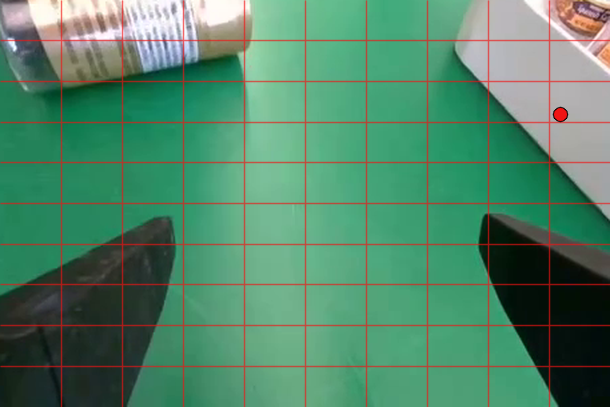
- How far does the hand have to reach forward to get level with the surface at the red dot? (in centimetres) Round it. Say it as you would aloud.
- eleven centimetres
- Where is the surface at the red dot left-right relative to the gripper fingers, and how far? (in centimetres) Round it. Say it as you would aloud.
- right twelve centimetres
